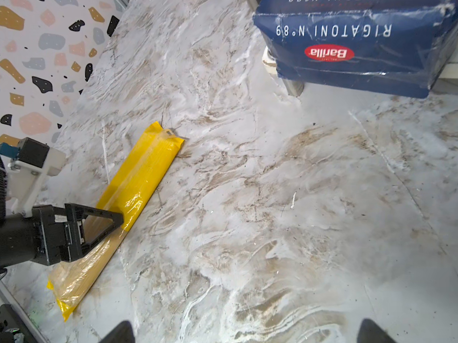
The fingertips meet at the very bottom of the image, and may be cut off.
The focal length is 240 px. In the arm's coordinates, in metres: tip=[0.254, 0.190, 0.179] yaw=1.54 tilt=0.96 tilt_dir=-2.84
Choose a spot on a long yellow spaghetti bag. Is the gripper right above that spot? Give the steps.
Long yellow spaghetti bag: at (141, 178)
Where the gripper would land: (322, 322)
Error right in the picture ~ -0.239 m
Error up in the picture ~ 0.179 m
Picture right, in the arm's axes = (cos(yaw), sin(yaw)) = (cos(1.54), sin(1.54)) = (0.031, 1.000)
Picture up, in the arm's axes = (-sin(yaw), cos(yaw)) = (-1.000, 0.031)
Move = error right * picture right + error up * picture up = -0.239 * (0.031, 1.000) + 0.179 * (-1.000, 0.031) = (-0.186, -0.233) m
Goal = tip + move = (0.254, 0.190) + (-0.186, -0.233) = (0.068, -0.043) m
Length of the move = sqrt((-0.186)**2 + (-0.233)**2) = 0.298 m
Lined up (within 0.02 m)? 0.298 >= 0.02, so no
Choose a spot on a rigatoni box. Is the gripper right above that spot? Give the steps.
Rigatoni box: at (355, 42)
Where the gripper would land: (322, 322)
Error right in the picture ~ 0.066 m
Error up in the picture ~ 0.171 m
Picture right, in the arm's axes = (cos(yaw), sin(yaw)) = (cos(1.54), sin(1.54)) = (0.031, 1.000)
Picture up, in the arm's axes = (-sin(yaw), cos(yaw)) = (-1.000, 0.031)
Move = error right * picture right + error up * picture up = 0.066 * (0.031, 1.000) + 0.171 * (-1.000, 0.031) = (-0.169, 0.071) m
Goal = tip + move = (0.254, 0.190) + (-0.169, 0.071) = (0.085, 0.261) m
Length of the move = sqrt((-0.169)**2 + 0.071**2) = 0.183 m
Lined up (within 0.02 m)? 0.183 >= 0.02, so no
